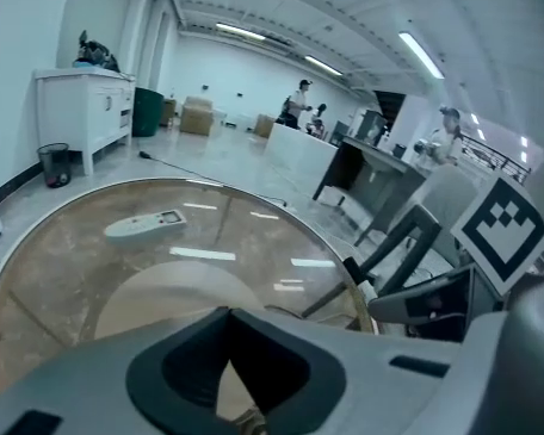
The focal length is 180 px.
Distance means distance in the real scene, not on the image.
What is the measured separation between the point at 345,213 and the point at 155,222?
6.874ft

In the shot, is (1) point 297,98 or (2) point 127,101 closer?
(2) point 127,101

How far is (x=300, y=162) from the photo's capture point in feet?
9.05

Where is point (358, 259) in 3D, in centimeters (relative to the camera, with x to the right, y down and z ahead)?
(66.8, 31.1, 136.0)

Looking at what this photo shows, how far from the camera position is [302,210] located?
1710 millimetres

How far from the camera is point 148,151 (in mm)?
1615

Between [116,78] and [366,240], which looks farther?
[366,240]

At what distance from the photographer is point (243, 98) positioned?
5060mm

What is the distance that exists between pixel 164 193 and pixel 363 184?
2.05 m

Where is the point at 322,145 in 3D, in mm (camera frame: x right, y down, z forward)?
(800, -1083, 2718)

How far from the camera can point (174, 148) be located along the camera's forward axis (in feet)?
6.44

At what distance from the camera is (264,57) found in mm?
4503

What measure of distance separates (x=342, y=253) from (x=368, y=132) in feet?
17.66

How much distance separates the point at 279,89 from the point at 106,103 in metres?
5.56

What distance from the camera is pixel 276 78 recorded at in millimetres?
4955

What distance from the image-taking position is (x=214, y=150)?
2.40 metres

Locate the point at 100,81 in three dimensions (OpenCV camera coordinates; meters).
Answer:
(-1.134, -1.005, 0.726)

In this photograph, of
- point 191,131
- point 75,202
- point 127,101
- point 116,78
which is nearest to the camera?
point 75,202

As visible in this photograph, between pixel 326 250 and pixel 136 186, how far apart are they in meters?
0.47

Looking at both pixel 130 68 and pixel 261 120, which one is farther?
pixel 261 120

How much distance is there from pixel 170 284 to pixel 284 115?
4152 mm

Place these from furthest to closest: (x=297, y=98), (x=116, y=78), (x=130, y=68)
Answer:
(x=297, y=98)
(x=130, y=68)
(x=116, y=78)

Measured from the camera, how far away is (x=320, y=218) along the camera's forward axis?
1701mm
